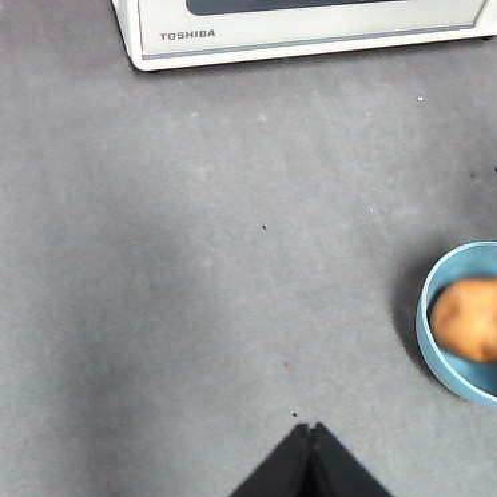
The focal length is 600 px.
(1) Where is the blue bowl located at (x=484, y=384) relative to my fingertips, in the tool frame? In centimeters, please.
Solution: 12.2 centimeters to the right; 12.0 centimeters down; 28.0 centimeters forward
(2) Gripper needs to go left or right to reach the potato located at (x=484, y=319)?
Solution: right
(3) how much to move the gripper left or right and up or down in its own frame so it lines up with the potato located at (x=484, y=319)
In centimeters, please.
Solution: 11.5 centimeters to the right; 6.9 centimeters down
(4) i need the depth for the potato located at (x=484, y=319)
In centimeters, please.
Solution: 40.4 centimeters
